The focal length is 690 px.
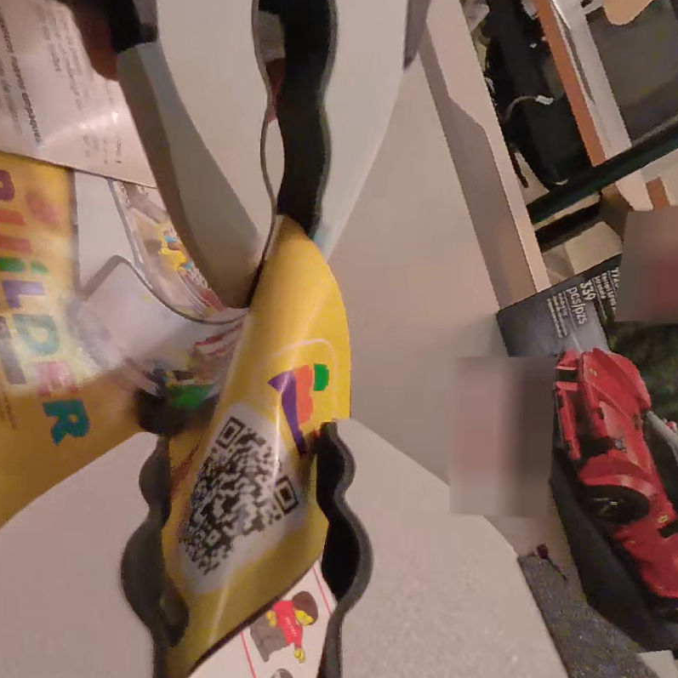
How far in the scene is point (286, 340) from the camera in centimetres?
13.6

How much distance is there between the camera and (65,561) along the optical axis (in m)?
0.084

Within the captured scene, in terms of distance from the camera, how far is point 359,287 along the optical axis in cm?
36.8

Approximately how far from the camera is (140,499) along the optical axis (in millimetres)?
98

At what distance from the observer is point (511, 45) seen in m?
2.012

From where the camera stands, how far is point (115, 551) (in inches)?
3.41

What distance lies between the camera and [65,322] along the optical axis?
19.2cm

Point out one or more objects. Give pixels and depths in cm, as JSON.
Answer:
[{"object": "red car", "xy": [675, 484], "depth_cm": 46.7}]

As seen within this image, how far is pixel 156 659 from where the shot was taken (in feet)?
0.229
